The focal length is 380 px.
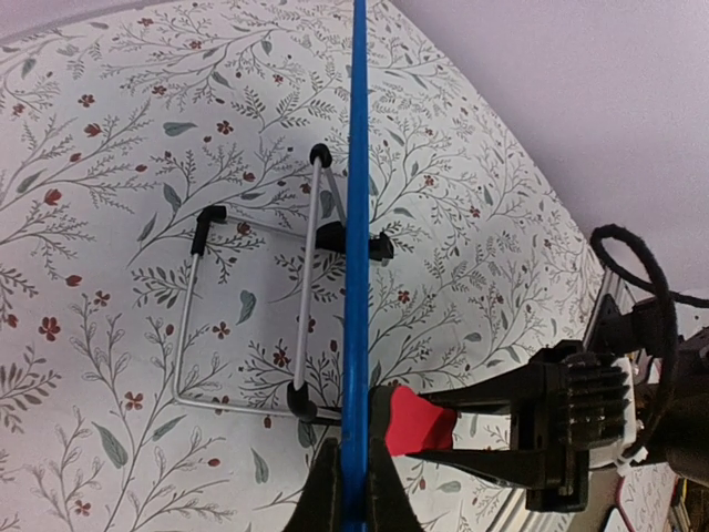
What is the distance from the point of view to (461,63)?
65.8cm

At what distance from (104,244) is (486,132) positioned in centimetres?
55.6

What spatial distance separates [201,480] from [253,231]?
0.199 metres

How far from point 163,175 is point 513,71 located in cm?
62.2

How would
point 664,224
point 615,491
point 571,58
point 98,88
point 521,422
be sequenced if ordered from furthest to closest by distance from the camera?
point 664,224 > point 571,58 > point 615,491 > point 98,88 > point 521,422

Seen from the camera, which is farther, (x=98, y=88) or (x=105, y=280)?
(x=98, y=88)

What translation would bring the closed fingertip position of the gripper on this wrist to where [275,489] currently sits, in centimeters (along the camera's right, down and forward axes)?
(-5.5, 11.2, 14.0)

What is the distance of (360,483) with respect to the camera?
2.85 inches

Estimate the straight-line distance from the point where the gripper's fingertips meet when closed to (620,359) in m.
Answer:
0.114

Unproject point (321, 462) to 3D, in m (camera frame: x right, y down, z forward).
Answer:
(-0.007, 0.046, 0.078)

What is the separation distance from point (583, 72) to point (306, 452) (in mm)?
689

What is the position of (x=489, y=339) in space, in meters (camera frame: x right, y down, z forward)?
(0.150, 0.086, 0.388)

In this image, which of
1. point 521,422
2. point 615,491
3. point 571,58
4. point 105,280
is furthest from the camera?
point 571,58

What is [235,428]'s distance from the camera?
24.0cm

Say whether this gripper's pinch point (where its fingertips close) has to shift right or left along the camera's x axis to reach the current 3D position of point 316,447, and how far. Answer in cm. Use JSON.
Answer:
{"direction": "left", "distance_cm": 2.7}

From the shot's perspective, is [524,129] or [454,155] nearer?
[454,155]

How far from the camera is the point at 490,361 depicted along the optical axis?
375 mm

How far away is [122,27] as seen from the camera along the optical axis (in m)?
0.319

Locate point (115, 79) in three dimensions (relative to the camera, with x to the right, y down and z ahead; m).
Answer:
(-0.233, -0.180, 0.294)

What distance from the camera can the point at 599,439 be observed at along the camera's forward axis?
10.4 cm

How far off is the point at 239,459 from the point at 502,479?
0.567 feet

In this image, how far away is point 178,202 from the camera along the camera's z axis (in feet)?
0.932

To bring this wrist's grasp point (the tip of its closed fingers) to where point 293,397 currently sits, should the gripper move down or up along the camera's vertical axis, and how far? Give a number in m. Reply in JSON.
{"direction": "down", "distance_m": 0.047}

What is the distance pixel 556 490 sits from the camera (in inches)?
6.22

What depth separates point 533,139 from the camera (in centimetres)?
63.9

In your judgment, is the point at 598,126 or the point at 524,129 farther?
the point at 524,129

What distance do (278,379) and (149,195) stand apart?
17.9 cm
